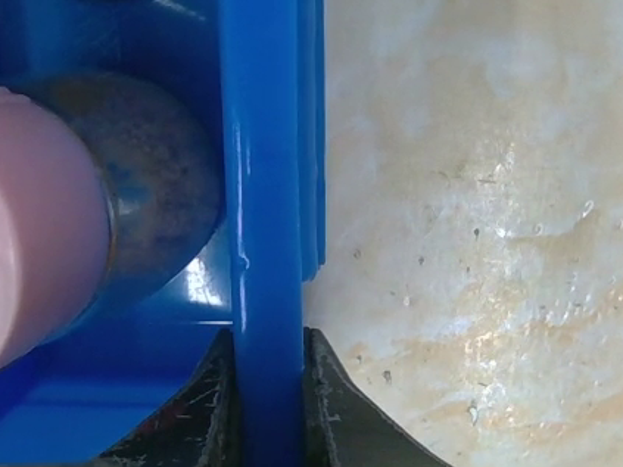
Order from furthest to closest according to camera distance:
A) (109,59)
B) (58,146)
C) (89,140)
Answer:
(109,59)
(89,140)
(58,146)

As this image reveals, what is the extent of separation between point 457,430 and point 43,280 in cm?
15.5

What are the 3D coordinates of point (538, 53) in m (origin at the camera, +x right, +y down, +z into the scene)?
(0.063, -0.050, 0.180)

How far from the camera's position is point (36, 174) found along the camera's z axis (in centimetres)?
8.7

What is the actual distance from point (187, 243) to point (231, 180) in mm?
63

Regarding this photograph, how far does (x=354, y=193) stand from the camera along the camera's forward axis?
190 millimetres

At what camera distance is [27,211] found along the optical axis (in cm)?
8.2

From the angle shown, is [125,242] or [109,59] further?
[109,59]

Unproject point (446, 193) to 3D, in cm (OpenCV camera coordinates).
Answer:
(4.0, -1.2, 18.9)

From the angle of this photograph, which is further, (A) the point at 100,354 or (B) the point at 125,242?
(A) the point at 100,354

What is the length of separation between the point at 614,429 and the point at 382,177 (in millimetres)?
109

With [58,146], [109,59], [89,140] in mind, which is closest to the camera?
[58,146]

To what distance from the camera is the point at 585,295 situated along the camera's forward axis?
0.193 metres

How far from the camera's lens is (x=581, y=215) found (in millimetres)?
188

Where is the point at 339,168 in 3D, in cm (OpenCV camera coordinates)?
(0.8, -1.9, 18.8)

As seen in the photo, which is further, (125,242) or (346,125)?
(346,125)

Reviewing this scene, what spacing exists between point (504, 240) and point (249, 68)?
0.117 m

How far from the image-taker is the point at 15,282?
81 millimetres

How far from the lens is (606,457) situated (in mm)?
203

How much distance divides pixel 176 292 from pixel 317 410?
0.108 m

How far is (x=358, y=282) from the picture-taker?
196 millimetres

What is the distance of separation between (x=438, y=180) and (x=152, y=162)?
8.7 centimetres

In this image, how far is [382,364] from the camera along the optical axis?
0.658 feet
